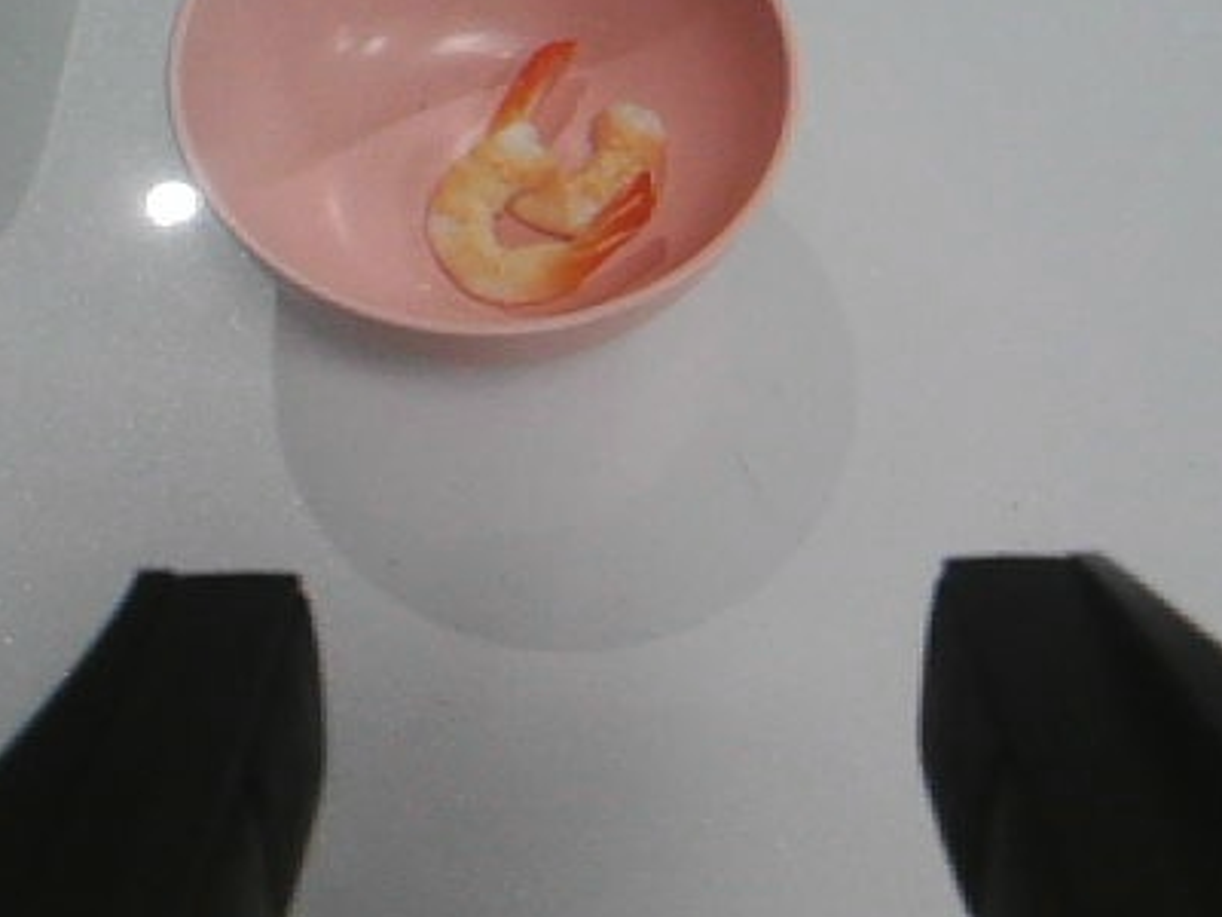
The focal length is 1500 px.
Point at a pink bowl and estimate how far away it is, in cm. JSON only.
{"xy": [368, 7], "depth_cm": 36.4}
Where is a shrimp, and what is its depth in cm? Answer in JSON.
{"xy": [511, 160], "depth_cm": 35.6}
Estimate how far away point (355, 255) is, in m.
0.35
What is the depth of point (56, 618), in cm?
31.7
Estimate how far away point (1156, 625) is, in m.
0.10
